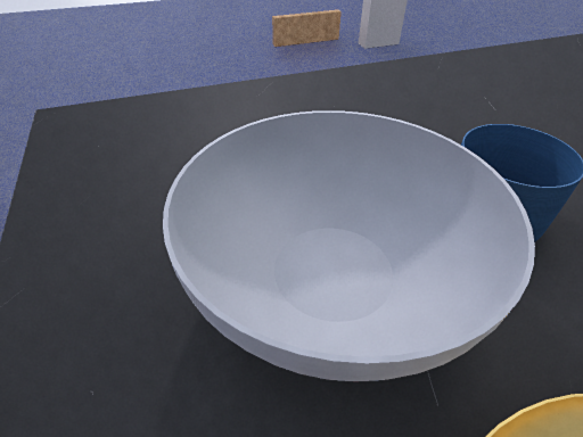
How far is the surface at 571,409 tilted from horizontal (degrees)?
52 degrees
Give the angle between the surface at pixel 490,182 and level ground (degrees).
87 degrees
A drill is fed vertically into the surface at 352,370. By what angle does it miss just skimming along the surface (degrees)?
4 degrees
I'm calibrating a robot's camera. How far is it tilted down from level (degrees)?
43 degrees
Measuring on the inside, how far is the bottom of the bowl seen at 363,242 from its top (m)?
0.075 m
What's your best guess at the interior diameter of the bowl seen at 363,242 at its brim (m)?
0.216 m
